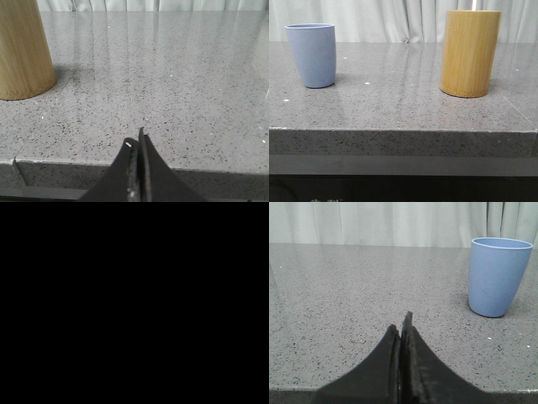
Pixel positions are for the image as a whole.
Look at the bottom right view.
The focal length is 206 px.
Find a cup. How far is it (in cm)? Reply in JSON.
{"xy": [496, 275], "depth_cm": 27.2}
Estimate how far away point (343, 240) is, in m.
0.76
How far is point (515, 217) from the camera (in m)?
0.73
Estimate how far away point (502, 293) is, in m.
0.28
